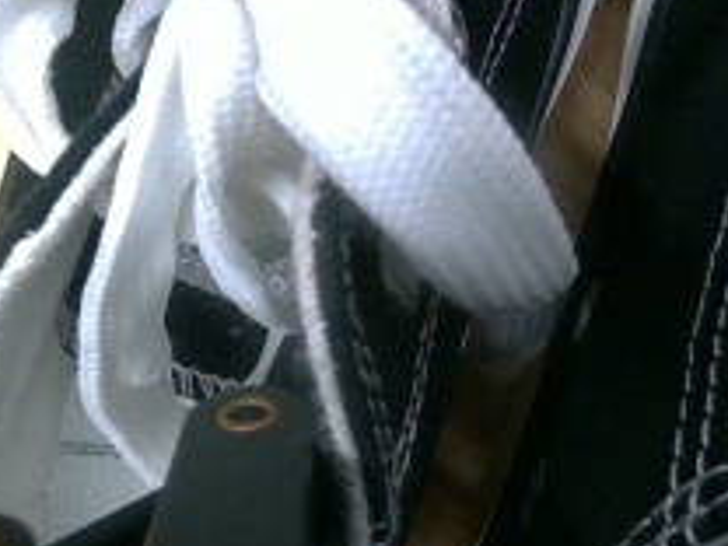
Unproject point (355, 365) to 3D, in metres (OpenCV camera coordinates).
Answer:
(-0.001, 0.008, 0.063)

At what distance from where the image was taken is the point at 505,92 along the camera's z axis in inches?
3.99

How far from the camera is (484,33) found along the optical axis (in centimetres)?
9.5

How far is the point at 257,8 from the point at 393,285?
2.5 cm

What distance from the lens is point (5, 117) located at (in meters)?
0.075

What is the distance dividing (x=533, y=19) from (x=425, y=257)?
0.197 ft

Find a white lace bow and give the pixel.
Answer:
(274, 68)

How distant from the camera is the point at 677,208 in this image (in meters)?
0.089

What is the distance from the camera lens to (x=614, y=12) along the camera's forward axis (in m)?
0.145

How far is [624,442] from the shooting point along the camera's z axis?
7.8cm

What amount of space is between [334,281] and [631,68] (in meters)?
0.081

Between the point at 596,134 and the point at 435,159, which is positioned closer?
the point at 435,159

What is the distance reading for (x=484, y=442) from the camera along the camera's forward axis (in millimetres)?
137

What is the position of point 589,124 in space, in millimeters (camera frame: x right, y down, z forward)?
(44, -29, 143)

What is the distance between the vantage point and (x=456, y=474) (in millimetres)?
137

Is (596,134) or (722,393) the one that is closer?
(722,393)

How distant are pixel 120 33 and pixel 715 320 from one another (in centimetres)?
6.6
